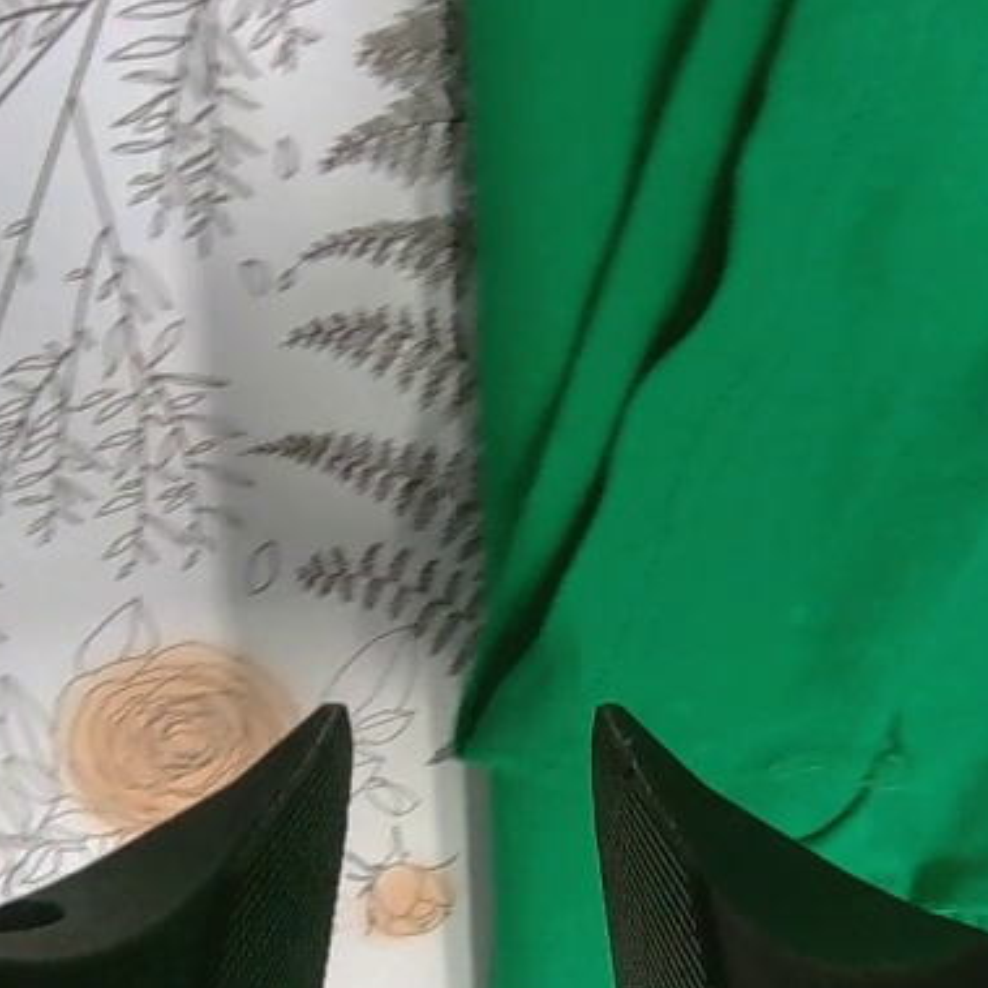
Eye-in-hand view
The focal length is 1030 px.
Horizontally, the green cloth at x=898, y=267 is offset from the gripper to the right.
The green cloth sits 151 millimetres from the camera.
